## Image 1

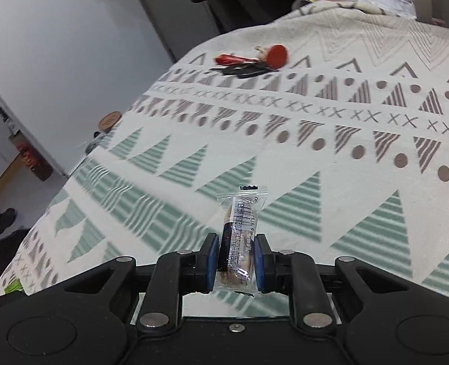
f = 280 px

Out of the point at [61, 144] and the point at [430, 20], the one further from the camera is the point at [61, 144].
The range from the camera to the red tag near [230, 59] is 487 mm.
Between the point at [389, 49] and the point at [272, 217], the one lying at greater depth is the point at [389, 49].
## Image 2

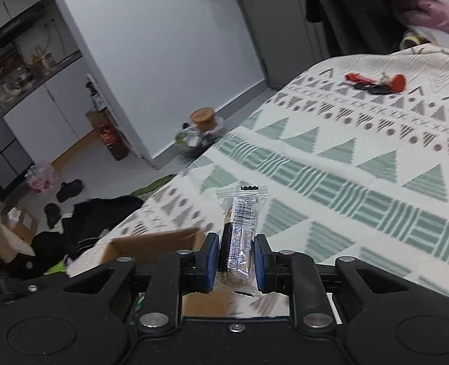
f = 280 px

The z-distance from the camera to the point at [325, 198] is 388 mm.
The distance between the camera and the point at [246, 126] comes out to 612 mm.
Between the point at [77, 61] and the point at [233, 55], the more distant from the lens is the point at [77, 61].
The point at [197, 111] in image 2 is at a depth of 1526 mm.
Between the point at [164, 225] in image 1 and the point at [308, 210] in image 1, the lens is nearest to the point at [308, 210] in image 1.
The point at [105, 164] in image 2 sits 1874 mm from the camera.
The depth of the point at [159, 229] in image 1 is 315 mm.
